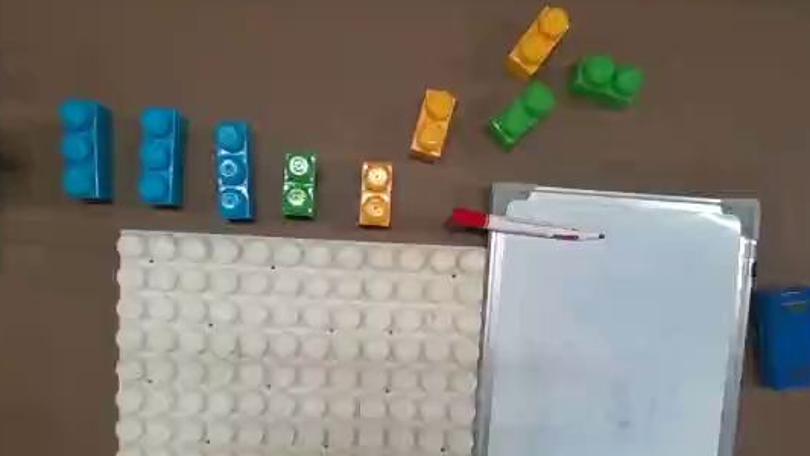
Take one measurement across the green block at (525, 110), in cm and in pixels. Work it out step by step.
Real size ~ 6.8 cm
Edges: (497, 139), (549, 88)
Apparent size = sqrt((549 - 497)**2 + (139 - 88)**2) = 73 px
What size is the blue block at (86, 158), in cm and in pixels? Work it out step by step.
Real size ~ 9.4 cm
Edges: (84, 100), (89, 199)
Apparent size = sqrt((89 - 84)**2 + (199 - 100)**2) = 99 px
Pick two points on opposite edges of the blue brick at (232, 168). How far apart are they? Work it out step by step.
Real size ~ 9.3 cm
Edges: (230, 122), (236, 219)
Apparent size = sqrt((236 - 230)**2 + (219 - 122)**2) = 97 px
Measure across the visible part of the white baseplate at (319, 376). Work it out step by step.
Real size ~ 36.9 cm
Edges: (117, 366), (474, 384)
Apparent size = sqrt((474 - 117)**2 + (384 - 366)**2) = 357 px
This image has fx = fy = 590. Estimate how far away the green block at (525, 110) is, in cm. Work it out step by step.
Distance from the camera = focal length * real size / apparent size = 590 * 6.8 / 73 = 55.0 cm
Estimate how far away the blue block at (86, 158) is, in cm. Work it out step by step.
Distance from the camera = focal length * real size / apparent size = 590 * 9.4 / 99 = 56.0 cm
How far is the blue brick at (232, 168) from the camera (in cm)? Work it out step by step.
Distance from the camera = focal length * real size / apparent size = 590 * 9.3 / 97 = 56.6 cm
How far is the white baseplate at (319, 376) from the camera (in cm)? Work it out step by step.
Distance from the camera = focal length * real size / apparent size = 590 * 36.9 / 357 = 61.0 cm
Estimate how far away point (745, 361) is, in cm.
65.8
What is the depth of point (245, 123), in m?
0.583
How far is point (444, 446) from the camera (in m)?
0.624
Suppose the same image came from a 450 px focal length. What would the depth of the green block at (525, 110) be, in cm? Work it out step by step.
Distance from the camera = focal length * real size / apparent size = 450 * 6.8 / 73 = 41.9 cm
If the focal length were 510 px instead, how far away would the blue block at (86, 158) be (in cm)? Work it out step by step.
Distance from the camera = focal length * real size / apparent size = 510 * 9.4 / 99 = 48.4 cm
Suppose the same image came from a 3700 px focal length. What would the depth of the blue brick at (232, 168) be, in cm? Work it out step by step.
Distance from the camera = focal length * real size / apparent size = 3700 * 9.3 / 97 = 354.7 cm
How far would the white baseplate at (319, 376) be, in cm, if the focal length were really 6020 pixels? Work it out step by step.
Distance from the camera = focal length * real size / apparent size = 6020 * 36.9 / 357 = 622.2 cm
